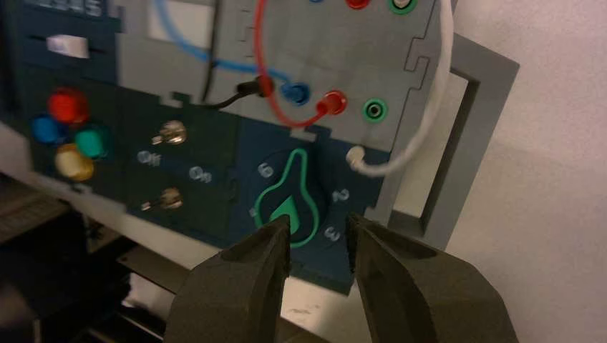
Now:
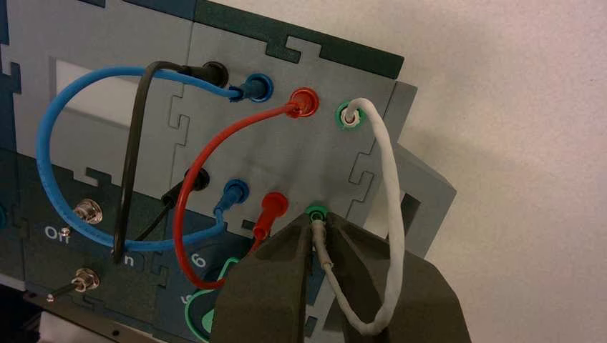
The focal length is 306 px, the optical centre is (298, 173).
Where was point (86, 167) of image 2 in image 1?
[171, 91]
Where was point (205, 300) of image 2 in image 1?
[273, 197]
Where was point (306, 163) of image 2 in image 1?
[362, 57]
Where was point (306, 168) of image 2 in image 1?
[362, 62]
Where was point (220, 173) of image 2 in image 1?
[283, 79]
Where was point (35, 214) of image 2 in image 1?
[132, 141]
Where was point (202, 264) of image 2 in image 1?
[269, 173]
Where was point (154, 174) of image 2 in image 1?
[227, 88]
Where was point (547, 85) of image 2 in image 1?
out of view
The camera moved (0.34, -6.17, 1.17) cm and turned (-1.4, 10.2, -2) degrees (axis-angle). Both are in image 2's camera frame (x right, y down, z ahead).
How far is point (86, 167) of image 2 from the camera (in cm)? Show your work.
Match in image 1: (171, 91)
Lens distortion: small
With the camera's turn undone = (171, 91) rotated by (1.4, -10.2, 2) degrees = (104, 69)
Disparity in y = 69 - 167 = -98 px
Pixels from centre = 69 - 173 = -104 px
Depth = (focal length · move down - pixels from centre · move ahead) / disparity = (306 · (-6.17) - (-104) · 1.17) / (-98) = (-1888.02 - (-121.68)) / (-98) = -1766.34 / (-98) = 18.0 cm
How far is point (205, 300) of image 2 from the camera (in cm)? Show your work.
Match in image 1: (273, 197)
Lens distortion: small
With the camera's turn undone = (273, 197) rotated by (1.4, -10.2, 2) degrees = (216, 188)
Disparity in y = 188 - 300 = -112 px
Pixels from centre = 188 - 173 = 15 px
Depth = (focal length · move down - pixels from centre · move ahead) / disparity = (306 · (-6.17) - 15 · 1.17) / (-112) = (-1888.02 - 17.55) / (-112) = -1905.57 / (-112) = 17.0 cm
